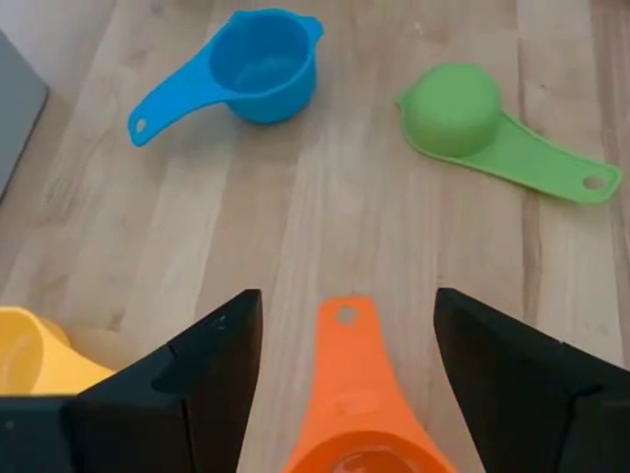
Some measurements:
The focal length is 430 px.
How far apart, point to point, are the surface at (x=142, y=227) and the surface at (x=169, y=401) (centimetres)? Straight line: 24.7 centimetres.
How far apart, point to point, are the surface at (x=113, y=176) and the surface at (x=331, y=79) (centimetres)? Straight line: 17.0 centimetres.
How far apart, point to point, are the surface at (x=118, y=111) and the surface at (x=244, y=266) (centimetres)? Straight line: 16.8 centimetres.
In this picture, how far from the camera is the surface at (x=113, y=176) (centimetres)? It's roughly 30.1 centimetres from the lens.
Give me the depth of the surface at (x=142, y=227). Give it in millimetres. 282 millimetres from the camera.
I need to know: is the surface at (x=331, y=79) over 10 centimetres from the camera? Yes
